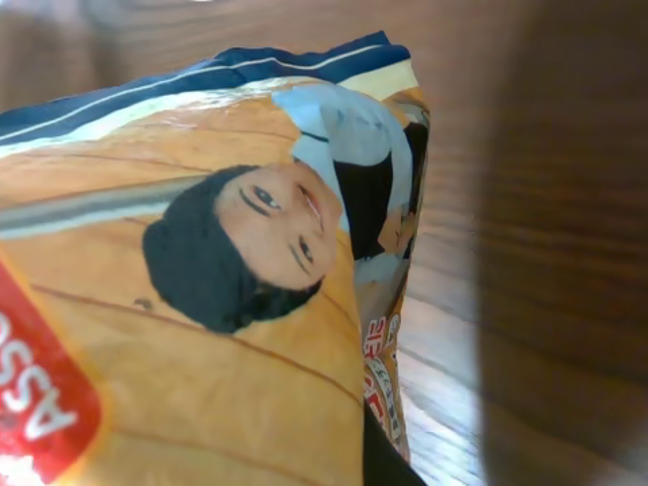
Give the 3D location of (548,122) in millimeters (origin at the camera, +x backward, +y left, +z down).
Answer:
(-150, -74, -40)

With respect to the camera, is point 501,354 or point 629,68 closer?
point 629,68

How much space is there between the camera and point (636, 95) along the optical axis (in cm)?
13.4

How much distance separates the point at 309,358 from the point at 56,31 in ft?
1.961

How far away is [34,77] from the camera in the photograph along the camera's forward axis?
22.22 inches

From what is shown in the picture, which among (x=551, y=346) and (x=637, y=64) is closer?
(x=637, y=64)

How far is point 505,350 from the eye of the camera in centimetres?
16.4

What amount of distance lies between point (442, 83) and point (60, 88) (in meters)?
0.497

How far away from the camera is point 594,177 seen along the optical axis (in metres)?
0.142

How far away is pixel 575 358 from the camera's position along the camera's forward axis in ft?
0.489

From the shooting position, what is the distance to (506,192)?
0.160 meters

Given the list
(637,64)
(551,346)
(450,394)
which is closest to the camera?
(637,64)

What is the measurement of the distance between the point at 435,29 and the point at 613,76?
0.217 feet

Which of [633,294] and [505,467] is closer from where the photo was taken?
[633,294]

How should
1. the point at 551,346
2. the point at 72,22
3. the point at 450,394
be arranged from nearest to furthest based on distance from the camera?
the point at 551,346 < the point at 450,394 < the point at 72,22

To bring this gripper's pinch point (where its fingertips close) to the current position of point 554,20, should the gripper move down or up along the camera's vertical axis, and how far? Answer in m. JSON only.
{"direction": "up", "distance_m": 0.106}

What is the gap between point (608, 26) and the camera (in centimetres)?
13.8

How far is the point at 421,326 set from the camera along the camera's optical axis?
18.7 cm

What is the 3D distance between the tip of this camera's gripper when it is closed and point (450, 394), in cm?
10.6

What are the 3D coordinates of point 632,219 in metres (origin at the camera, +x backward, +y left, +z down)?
(-0.137, -0.091, -0.007)

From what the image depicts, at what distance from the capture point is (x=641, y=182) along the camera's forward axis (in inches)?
5.30

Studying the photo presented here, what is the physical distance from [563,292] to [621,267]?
18mm

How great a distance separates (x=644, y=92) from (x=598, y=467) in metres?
0.116

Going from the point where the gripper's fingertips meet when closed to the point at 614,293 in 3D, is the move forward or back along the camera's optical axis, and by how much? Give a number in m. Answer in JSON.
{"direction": "forward", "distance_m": 0.046}

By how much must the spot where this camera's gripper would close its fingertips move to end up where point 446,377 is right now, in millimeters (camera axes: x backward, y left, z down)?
(-86, -57, 20)

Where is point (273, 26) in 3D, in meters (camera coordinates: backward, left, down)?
(-0.236, 0.028, -0.119)

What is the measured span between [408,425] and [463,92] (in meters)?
0.140
